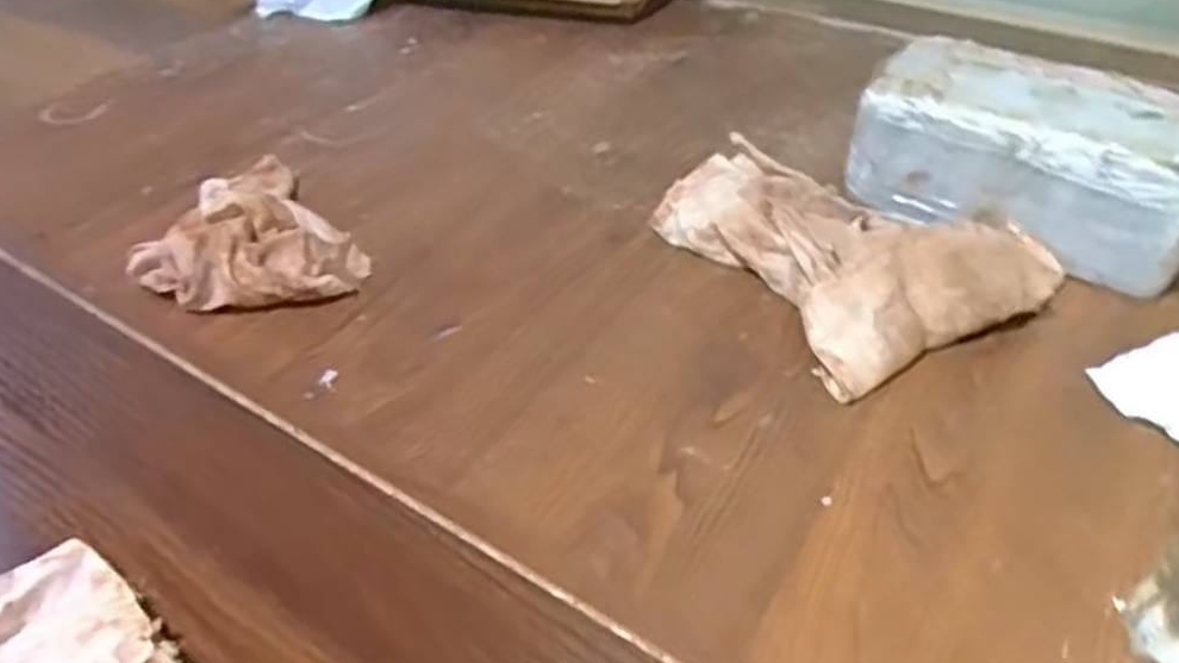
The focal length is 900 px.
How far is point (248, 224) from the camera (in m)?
0.591
